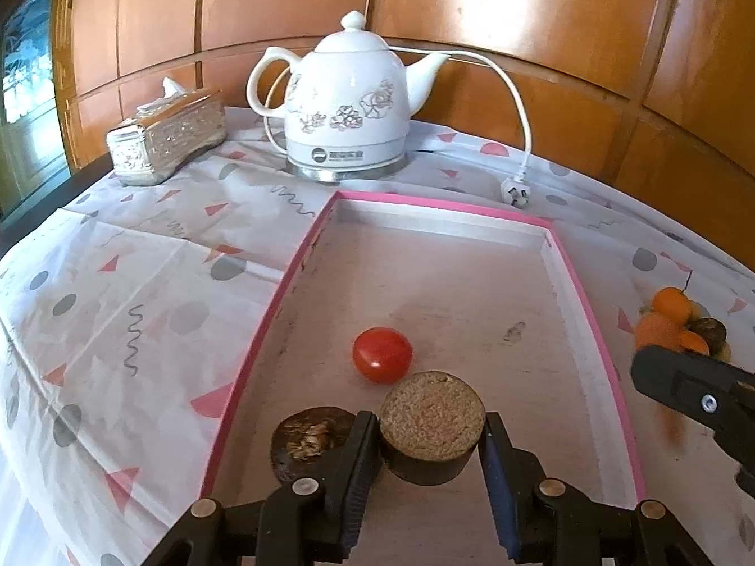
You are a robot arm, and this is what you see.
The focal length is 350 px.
the red tomato measured width:
30 mm
farther of the red tomato and the dark round fruit at <315, 430>:
The red tomato
